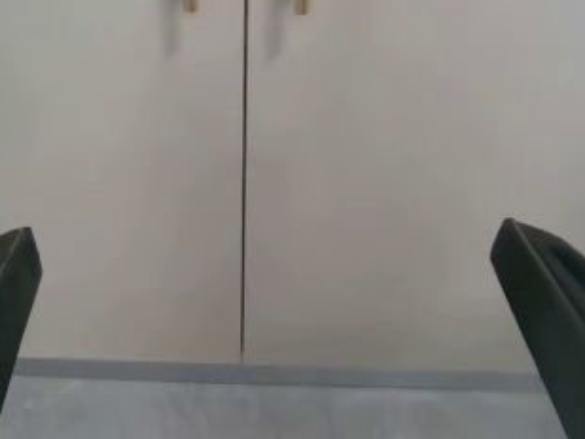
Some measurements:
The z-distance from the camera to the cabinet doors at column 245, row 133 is 22 inches.
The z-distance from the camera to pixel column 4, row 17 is 19 inches.
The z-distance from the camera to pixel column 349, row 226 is 25 inches.
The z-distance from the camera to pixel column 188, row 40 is 20 inches.
